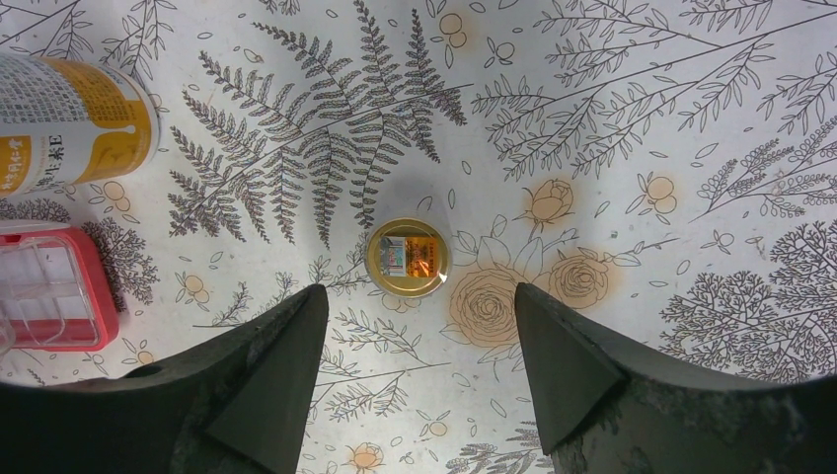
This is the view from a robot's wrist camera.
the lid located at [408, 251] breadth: 4 cm.
